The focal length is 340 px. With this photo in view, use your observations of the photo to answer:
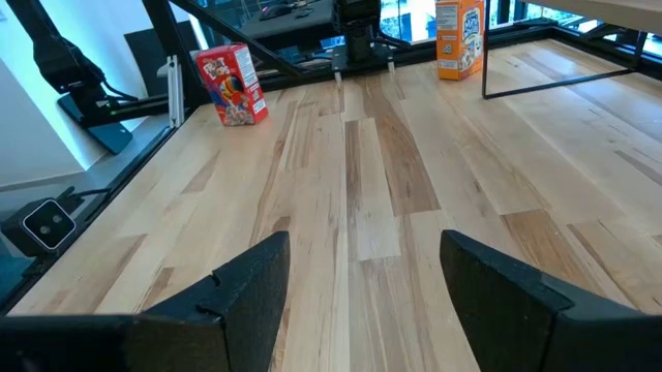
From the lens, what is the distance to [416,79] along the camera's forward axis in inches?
23.74

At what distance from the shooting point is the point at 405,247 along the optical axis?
0.919ft

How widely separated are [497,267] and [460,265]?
1.4 cm

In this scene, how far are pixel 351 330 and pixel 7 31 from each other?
346.1cm

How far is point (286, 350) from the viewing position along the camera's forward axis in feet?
0.737

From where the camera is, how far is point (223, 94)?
555 mm

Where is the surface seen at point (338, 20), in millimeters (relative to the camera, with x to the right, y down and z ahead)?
(4, -314, 627)

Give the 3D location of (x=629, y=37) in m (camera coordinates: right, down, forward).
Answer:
(0.455, -0.232, 0.516)

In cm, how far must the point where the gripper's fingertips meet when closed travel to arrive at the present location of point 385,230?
19.6

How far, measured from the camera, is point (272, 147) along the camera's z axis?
0.489 meters

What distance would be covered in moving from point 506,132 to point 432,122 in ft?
0.312

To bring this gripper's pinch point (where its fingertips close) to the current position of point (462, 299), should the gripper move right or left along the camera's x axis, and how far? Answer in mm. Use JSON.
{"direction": "right", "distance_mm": 23}

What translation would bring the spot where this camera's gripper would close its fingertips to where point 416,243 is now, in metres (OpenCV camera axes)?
(0.056, 0.029, 0.172)

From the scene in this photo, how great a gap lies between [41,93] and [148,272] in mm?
3207

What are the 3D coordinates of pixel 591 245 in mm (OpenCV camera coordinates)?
(188, 43, 245)

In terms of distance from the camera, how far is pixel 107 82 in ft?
2.447

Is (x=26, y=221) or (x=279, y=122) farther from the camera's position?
(x=279, y=122)

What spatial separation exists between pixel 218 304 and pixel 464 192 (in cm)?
29.9

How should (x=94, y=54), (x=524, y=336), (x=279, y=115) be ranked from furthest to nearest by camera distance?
(x=94, y=54)
(x=279, y=115)
(x=524, y=336)

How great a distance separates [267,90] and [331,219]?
481mm

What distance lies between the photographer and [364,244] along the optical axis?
0.957 feet

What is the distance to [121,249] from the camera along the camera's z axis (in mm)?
353

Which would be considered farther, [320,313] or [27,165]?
[27,165]

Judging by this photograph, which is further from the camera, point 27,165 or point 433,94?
point 27,165

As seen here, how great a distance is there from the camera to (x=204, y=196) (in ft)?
1.347

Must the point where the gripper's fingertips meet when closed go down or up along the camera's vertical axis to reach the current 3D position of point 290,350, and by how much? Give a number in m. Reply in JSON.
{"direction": "down", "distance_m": 0.092}

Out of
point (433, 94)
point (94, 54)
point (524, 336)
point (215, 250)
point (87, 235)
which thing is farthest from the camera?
point (94, 54)
